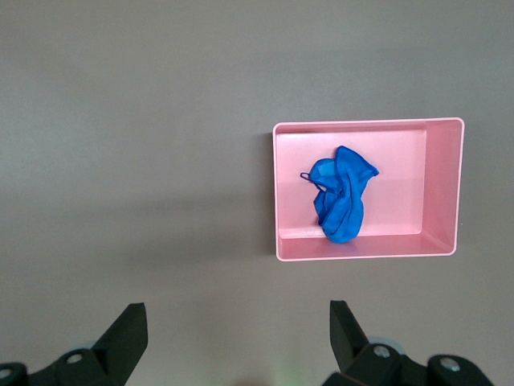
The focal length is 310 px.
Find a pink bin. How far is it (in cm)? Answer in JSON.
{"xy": [411, 200], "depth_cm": 63.1}
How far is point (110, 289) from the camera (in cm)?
67.1
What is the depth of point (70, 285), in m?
0.670
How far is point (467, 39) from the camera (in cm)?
57.5
